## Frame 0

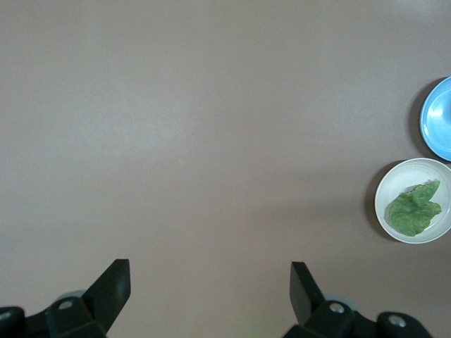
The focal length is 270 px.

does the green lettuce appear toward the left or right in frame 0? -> right
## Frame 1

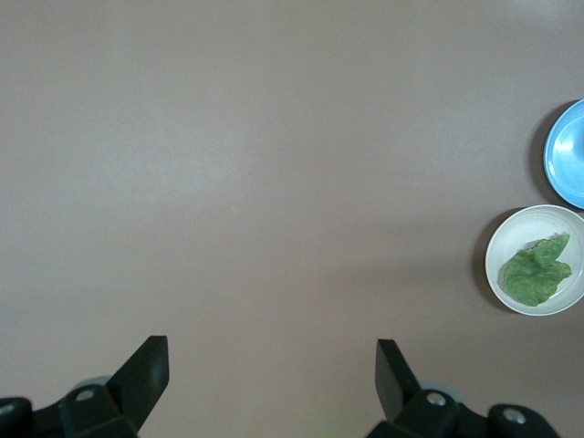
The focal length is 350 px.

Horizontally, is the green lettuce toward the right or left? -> right
